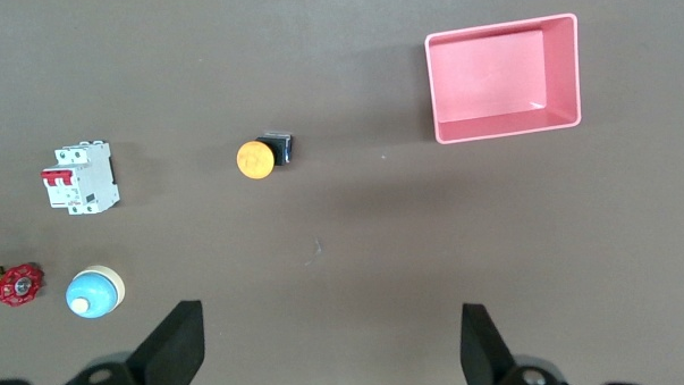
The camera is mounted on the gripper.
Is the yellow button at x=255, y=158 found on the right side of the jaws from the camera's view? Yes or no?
no
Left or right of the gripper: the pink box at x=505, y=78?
right
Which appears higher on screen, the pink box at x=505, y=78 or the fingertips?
the pink box at x=505, y=78
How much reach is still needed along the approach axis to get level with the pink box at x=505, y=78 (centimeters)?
34.0 centimeters
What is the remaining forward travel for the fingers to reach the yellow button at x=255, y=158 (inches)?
11.1 inches
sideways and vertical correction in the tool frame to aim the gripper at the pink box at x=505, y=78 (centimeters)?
right: 17.0 centimeters, up: 10.6 centimeters
